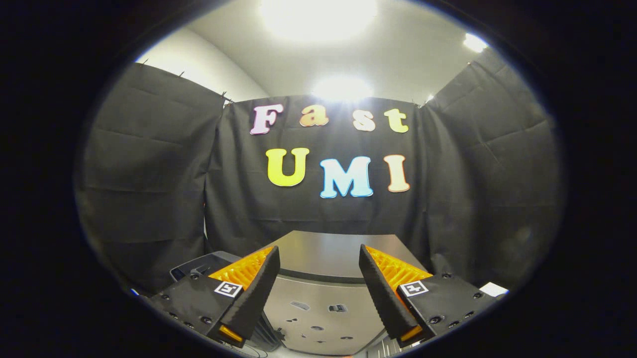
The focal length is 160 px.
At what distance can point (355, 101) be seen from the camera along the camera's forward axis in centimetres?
122.0

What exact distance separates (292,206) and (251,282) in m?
1.07

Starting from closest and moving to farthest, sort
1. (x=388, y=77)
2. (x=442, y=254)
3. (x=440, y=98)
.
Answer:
(x=442, y=254)
(x=440, y=98)
(x=388, y=77)

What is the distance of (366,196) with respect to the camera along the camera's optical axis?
42.04 inches

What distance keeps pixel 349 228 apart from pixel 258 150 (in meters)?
0.95

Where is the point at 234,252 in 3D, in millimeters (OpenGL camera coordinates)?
(-667, -575, -1001)

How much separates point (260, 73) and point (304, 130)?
171.1 cm

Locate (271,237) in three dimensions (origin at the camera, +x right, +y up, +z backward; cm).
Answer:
(-37.0, -42.8, -108.3)

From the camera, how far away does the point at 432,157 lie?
0.98 m

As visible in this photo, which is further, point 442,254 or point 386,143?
point 386,143

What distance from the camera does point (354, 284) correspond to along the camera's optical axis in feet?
0.86

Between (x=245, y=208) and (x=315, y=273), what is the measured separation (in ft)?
3.23

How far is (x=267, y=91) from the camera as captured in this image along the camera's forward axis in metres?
2.20

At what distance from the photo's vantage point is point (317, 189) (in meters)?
1.13

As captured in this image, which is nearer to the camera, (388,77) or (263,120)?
(263,120)

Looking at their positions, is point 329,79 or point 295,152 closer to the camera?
point 295,152

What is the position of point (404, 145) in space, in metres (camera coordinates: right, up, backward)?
(0.616, 0.345, -1.089)

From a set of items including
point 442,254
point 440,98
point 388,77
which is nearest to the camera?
point 442,254

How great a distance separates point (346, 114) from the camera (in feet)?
3.91

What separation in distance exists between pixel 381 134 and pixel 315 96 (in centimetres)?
69.7

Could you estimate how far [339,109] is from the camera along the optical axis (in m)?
1.20

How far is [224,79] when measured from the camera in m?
1.25

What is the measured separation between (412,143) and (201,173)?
164.6cm
